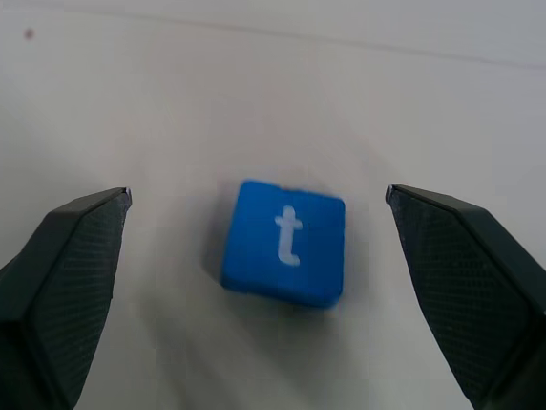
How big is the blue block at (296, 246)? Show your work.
True size ≈ 3.2 cm
Edges: (229, 233), (342, 255)
Size in the image = √((342 - 229)² + (255 - 233)²) = 115 px
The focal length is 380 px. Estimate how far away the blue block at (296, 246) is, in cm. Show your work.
Depth = focal length × true size / size in the image = 380 × 3.2 / 115 = 10.6 cm
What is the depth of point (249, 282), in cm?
9.8
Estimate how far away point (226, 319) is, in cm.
10.2
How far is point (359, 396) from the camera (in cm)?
9.0
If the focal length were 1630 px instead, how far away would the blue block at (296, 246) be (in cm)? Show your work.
Depth = focal length × true size / size in the image = 1630 × 3.2 / 115 = 45.4 cm
